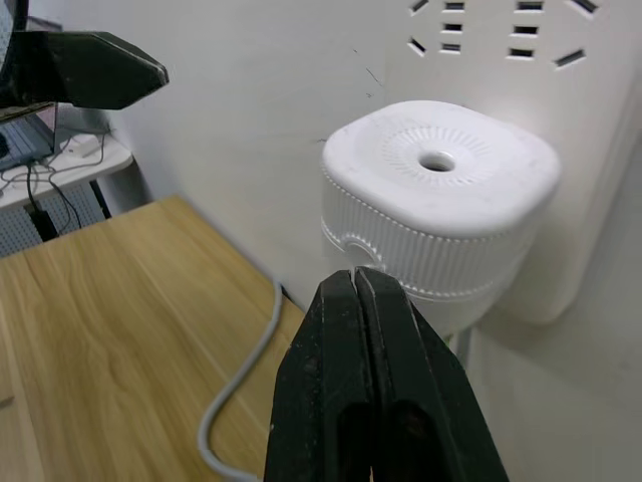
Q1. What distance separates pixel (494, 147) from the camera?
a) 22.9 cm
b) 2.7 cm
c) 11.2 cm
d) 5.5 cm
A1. c

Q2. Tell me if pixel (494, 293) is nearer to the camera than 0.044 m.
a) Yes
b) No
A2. b

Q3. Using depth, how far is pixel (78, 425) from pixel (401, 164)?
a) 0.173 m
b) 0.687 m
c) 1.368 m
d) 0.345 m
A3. d

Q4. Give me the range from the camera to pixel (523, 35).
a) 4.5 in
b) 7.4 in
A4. a

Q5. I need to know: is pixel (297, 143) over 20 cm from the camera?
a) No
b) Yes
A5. b

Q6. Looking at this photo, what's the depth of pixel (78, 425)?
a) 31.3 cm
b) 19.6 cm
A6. a

